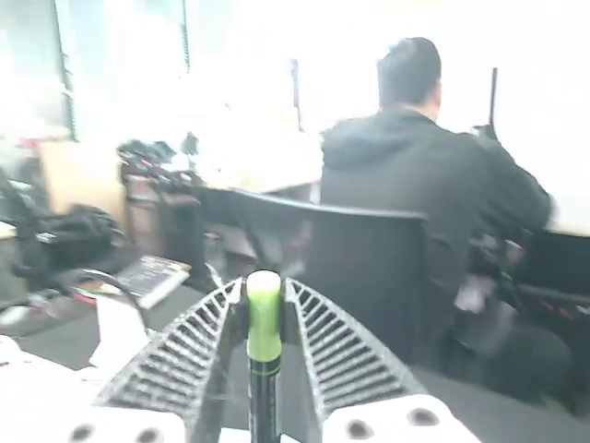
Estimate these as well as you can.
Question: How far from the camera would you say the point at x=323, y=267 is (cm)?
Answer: The point at x=323, y=267 sits about 84.1 centimetres away.

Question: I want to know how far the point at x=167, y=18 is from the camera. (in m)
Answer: It's 2.963 metres away.

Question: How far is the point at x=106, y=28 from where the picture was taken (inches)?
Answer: Depth: 107.2 inches.

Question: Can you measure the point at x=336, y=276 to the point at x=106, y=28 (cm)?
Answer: About 265.3 centimetres.

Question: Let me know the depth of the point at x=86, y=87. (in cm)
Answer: Somewhere near 270.2 centimetres.

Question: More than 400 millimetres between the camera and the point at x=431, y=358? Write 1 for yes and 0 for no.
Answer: 1

